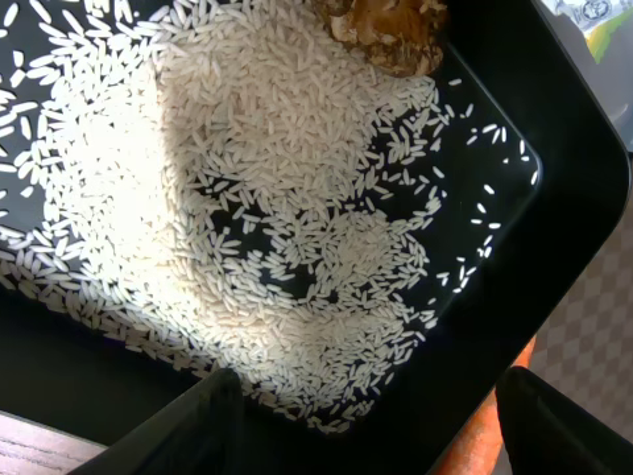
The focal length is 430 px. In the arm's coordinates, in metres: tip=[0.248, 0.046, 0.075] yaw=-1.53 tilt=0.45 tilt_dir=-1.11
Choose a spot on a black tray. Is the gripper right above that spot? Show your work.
Black tray: at (32, 367)
Where the gripper would land: (282, 270)
Gap right in the image ≈ -0.079 m
Gap up in the image ≈ -0.012 m
Image right, in the arm's axes = (cos(yaw), sin(yaw)) = (cos(-1.53), sin(-1.53)) = (0.041, -0.999)
Image up, in the arm's axes = (-sin(yaw), cos(yaw)) = (0.999, 0.041)
Move = gap right · image right + gap up · image up = -0.079 · (0.041, -0.999) + (-0.012) · (0.999, 0.041) = (-0.015, 0.078) m
Goal = tip + move = (0.248, 0.046) + (-0.015, 0.078) = (0.233, 0.124) m
Distance to move = √((-0.015)² + 0.078²) = 0.079 m
Lined up (within 0.02 m)? 0.079 ≥ 0.02, so no
